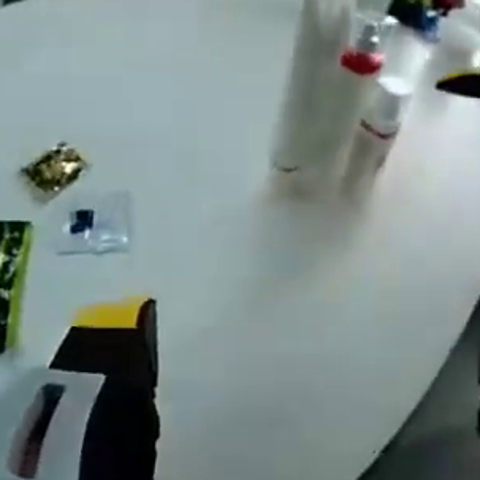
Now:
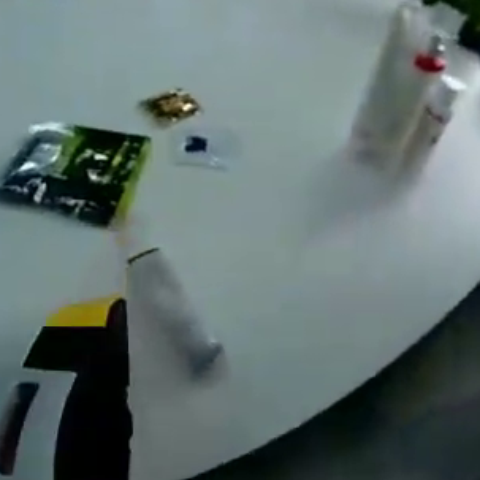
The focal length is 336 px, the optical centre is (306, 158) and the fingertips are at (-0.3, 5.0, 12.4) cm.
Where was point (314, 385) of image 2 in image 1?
out of view
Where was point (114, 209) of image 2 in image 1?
[6, 331]
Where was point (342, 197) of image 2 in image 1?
[270, 261]
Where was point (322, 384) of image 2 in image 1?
out of view
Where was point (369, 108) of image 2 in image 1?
[290, 129]
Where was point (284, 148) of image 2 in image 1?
[188, 203]
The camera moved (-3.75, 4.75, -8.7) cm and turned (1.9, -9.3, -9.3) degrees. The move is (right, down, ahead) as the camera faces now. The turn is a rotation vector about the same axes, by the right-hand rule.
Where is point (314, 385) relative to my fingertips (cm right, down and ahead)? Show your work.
Same point in image 1: out of view, so can't triangulate
Depth by eye ≈ 19.1 cm
Right of the camera ≈ 0.5 cm
Down from the camera ≈ 15.6 cm
Offset = (right, down, depth) - fingertips = (0.5, 15.6, 19.1) - (-0.3, 5.0, 12.4) = (0.8, 10.6, 6.7) cm
Would closing now pinch that exact spot? no
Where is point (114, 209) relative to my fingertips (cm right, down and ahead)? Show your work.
Same point in image 1: (6, 331)
Lens distortion: too large to triangulate
Depth by eye ≈ 25.3 cm
Right of the camera ≈ -16.6 cm
Down from the camera ≈ 4.5 cm
Offset = (right, down, depth) - fingertips = (-16.6, 4.5, 25.3) - (-0.3, 5.0, 12.4) = (-16.3, -0.5, 12.9) cm
Would closing now pinch that exact spot? no
